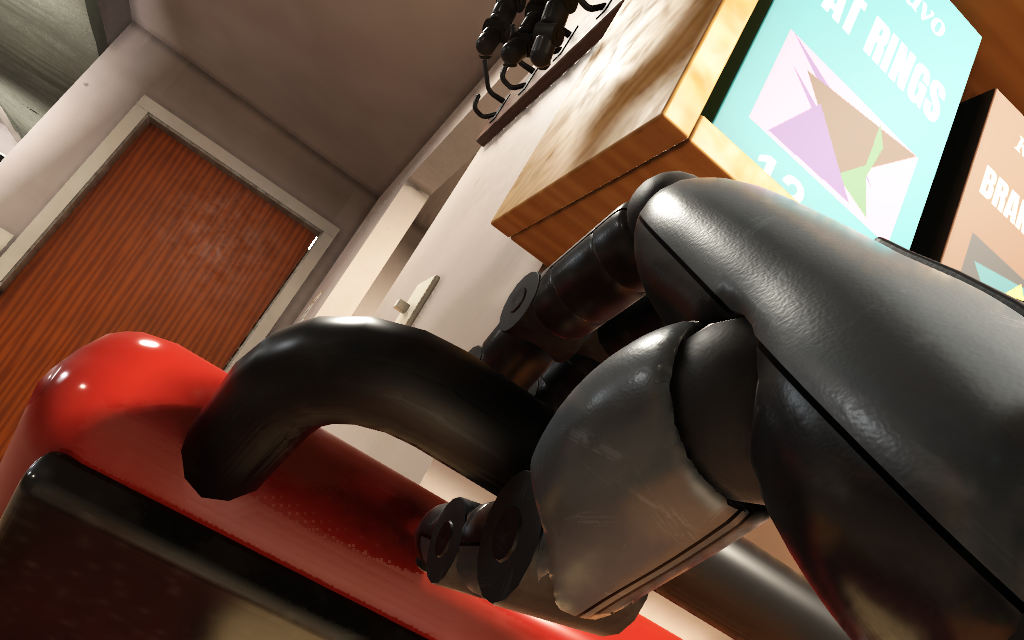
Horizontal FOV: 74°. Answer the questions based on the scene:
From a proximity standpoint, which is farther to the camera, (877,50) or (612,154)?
(877,50)

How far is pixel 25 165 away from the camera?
9.636ft

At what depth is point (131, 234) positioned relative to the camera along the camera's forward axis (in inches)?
123.21

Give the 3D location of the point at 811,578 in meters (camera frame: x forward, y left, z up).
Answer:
(0.070, -0.031, -0.027)

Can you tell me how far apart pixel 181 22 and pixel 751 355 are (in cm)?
349.9

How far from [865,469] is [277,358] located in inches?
4.04

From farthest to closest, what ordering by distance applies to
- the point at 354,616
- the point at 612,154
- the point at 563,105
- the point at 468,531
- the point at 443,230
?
the point at 443,230
the point at 563,105
the point at 612,154
the point at 354,616
the point at 468,531

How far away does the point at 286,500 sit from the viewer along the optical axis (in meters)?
0.164

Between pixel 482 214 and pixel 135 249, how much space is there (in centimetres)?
286.5

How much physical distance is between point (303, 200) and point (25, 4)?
1.386m

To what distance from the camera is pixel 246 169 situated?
330.8 cm

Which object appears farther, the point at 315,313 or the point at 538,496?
the point at 315,313

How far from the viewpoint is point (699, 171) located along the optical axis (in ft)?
1.081

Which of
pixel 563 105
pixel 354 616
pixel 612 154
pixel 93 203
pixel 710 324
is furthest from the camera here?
pixel 93 203

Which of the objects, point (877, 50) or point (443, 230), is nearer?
point (877, 50)

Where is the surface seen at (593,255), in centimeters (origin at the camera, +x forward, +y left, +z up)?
(14.6, -1.7, 1.4)

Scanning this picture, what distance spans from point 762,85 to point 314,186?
10.871ft

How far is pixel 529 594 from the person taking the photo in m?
0.107

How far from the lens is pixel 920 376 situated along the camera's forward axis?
6.4 centimetres

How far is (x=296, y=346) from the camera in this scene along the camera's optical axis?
129 mm

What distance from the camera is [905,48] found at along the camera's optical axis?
443 mm

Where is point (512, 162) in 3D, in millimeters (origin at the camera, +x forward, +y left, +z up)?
(862, -1, 199)

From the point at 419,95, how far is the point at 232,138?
1245mm
